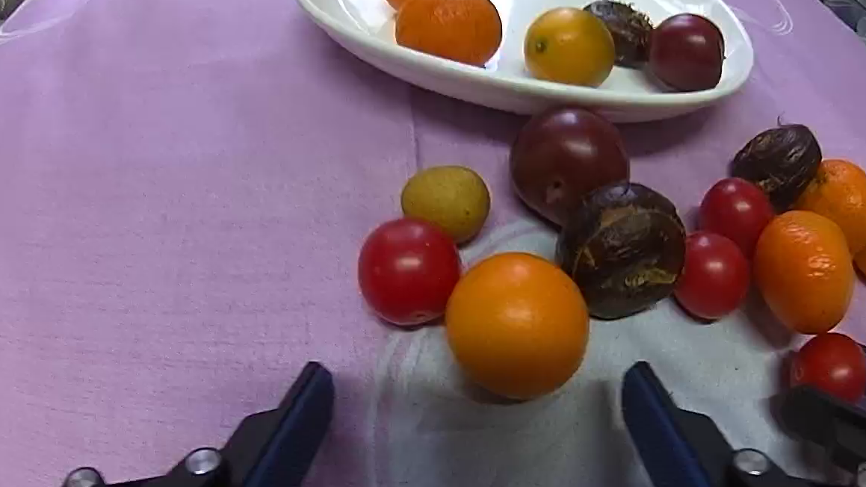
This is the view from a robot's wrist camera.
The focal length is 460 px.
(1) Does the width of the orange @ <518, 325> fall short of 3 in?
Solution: yes
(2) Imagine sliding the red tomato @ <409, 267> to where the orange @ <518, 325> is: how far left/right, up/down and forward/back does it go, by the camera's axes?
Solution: right 1.1 in, down 0.5 in, back 0.6 in
